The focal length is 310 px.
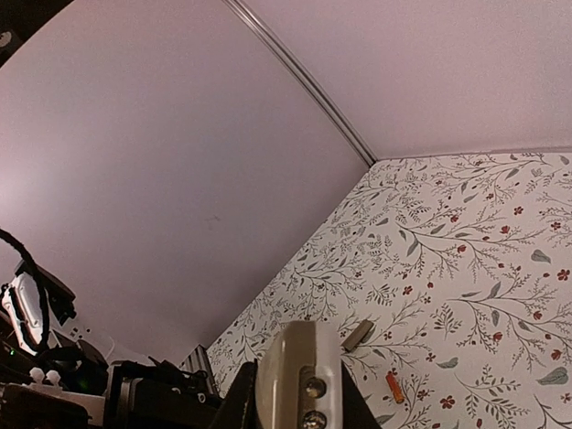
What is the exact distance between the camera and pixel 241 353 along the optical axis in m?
0.627

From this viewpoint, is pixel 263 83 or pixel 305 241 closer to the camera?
pixel 263 83

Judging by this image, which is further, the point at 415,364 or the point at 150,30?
the point at 150,30

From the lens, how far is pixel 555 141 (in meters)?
0.389

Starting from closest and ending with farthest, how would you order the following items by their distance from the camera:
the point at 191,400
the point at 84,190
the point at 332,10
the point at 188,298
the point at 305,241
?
the point at 191,400, the point at 332,10, the point at 84,190, the point at 188,298, the point at 305,241

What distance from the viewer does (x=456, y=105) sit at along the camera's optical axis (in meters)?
0.530

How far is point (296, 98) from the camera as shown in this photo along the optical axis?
2.728 ft

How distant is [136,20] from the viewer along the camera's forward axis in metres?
0.643

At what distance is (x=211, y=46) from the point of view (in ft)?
2.391

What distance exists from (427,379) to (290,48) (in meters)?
0.814

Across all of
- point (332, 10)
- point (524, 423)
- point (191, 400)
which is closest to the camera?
point (191, 400)

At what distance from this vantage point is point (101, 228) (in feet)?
2.189

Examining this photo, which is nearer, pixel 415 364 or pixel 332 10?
pixel 415 364

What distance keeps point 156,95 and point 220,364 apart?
0.661 meters

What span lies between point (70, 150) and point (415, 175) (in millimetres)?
818

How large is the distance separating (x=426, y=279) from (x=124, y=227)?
65.9 centimetres

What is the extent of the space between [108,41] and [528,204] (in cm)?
95.4

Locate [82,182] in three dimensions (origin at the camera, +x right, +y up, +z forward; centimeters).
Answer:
(-48.9, 7.7, 64.1)

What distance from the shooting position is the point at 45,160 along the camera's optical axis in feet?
1.956

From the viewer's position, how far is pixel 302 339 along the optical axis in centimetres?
7.1

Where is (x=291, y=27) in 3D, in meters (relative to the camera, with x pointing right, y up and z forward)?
(0.013, 0.476, 0.700)

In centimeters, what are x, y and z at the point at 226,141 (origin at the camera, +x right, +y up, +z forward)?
(-15.1, 18.6, 77.0)

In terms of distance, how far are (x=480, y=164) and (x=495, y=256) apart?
9.25 inches
